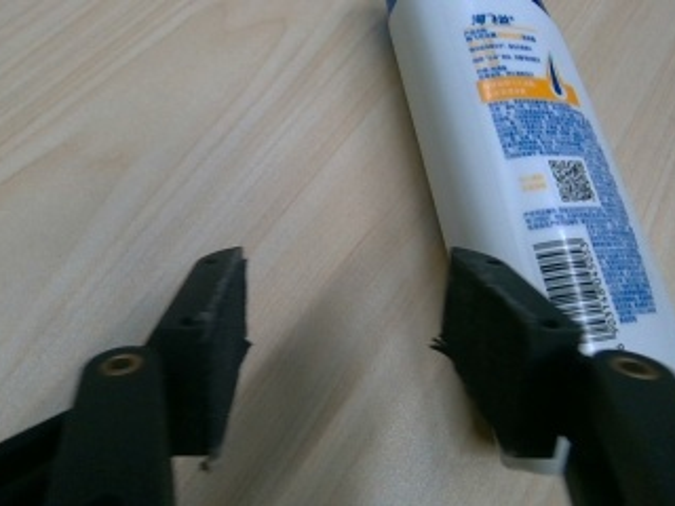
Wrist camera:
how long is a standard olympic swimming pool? 50 metres
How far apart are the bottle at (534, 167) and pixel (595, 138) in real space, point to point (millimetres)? 30
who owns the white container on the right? Can't tell from a photo
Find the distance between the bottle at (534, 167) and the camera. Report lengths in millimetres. 127
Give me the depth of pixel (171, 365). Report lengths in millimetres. 70
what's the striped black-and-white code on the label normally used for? Scanning the product at checkout
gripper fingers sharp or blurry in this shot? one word Blurry
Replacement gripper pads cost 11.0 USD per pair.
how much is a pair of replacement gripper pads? A pair of replacement gripper pads costs 11.0 USD.
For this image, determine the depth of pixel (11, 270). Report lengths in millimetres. 127
